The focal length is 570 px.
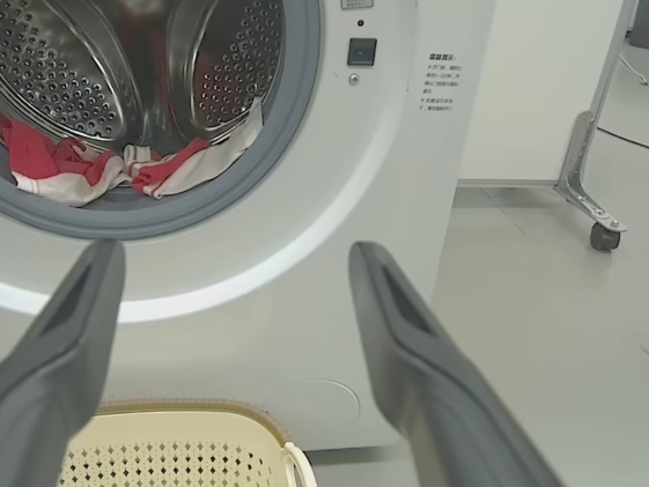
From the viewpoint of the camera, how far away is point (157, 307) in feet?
1.70

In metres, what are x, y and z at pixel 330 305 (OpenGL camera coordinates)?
(0.004, -0.060, -0.552)

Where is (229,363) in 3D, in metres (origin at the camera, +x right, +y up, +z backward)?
(-0.095, -0.121, -0.565)

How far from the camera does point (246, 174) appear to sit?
478 millimetres

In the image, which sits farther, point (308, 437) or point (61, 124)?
point (308, 437)

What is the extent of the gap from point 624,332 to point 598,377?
0.15m

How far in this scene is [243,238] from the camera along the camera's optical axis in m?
0.51

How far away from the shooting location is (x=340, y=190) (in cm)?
50.2

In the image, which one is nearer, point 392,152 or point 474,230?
point 392,152

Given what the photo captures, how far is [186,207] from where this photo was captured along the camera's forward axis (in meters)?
0.49

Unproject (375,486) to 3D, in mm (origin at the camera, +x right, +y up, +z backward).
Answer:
(56, -280, -684)

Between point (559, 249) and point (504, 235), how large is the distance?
4.24 inches

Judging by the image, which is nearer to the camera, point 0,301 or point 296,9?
point 296,9

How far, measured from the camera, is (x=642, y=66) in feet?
9.87

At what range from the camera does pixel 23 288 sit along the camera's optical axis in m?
0.49

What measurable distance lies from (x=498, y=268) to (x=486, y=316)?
0.17m

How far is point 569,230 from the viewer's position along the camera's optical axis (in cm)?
133.5

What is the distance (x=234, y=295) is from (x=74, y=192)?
173mm

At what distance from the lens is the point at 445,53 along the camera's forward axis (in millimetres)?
443

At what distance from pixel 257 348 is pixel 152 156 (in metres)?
0.22

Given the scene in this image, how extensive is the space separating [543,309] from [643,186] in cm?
76.3

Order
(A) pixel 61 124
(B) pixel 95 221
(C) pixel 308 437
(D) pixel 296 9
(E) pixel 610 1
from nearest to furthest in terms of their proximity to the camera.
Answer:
1. (D) pixel 296 9
2. (B) pixel 95 221
3. (A) pixel 61 124
4. (C) pixel 308 437
5. (E) pixel 610 1

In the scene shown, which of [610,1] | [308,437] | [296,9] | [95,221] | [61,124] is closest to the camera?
[296,9]
